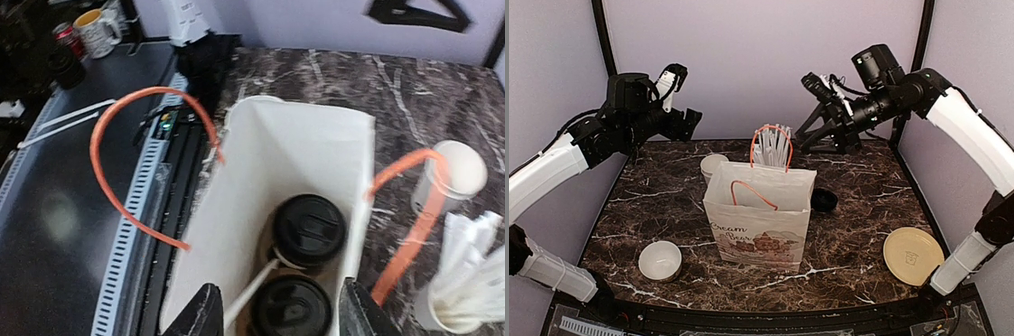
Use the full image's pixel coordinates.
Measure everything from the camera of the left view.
Q1. Determine if the paper bag at <303, 136> is positioned left of the end effector.
A1. no

Q2. Project the fingertip-to-paper bag at <303, 136> vector onto the approach axis: how long is it?
A2. around 204 millimeters

